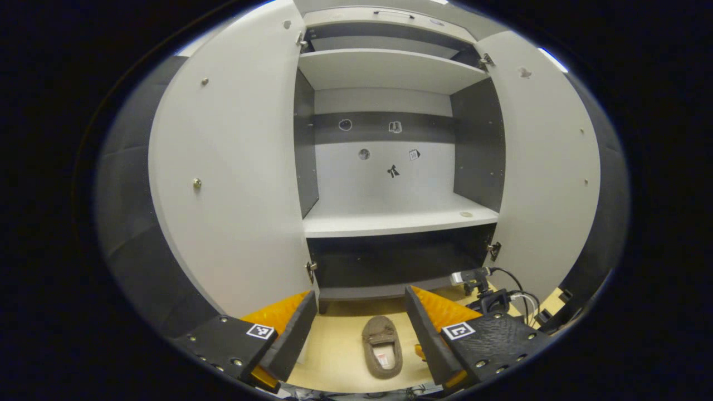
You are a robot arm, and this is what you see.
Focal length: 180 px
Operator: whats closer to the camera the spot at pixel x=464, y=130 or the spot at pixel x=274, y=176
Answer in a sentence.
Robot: The spot at pixel x=274, y=176 is closest.
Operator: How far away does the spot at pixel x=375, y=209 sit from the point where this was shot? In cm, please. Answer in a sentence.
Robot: It's roughly 44.5 centimetres from the lens.
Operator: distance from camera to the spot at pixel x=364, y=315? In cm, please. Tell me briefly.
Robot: 41.1 centimetres from the camera.
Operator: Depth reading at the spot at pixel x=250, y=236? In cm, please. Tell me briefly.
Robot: 15.5 centimetres from the camera.
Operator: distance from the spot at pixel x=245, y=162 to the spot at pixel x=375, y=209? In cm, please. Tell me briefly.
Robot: Roughly 34.0 centimetres in a straight line.
